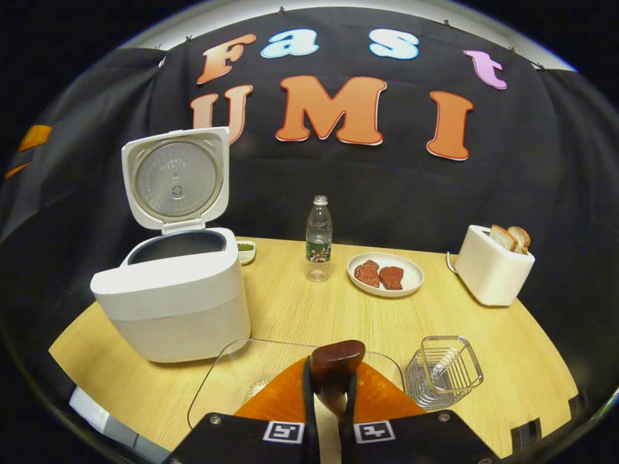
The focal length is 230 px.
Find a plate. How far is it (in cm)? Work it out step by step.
Position in the image: (412, 278)
Edges: (347, 266), (422, 283)
Size in the image = sqrt((422 - 347)^2 + (283 - 266)^2) = 77 px
True size: about 20.6 cm
Distance from the camera = focal length * true size / size in the image = 230 * 20.6 / 77 = 61.5 cm
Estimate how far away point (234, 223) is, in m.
0.892
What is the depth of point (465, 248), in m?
0.570
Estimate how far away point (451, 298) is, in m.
0.500
